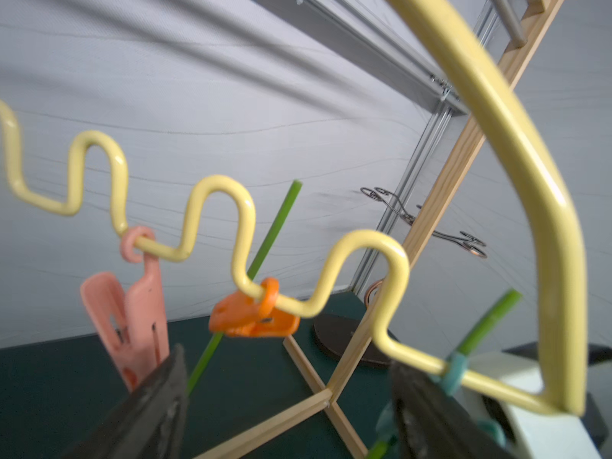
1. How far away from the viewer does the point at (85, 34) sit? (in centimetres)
25.9 centimeters.
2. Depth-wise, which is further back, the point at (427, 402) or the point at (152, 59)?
The point at (152, 59).
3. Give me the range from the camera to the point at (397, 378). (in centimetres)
9.1 centimeters.
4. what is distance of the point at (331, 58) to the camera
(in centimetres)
43.5 centimeters.
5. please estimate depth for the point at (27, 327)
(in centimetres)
36.1 centimeters.
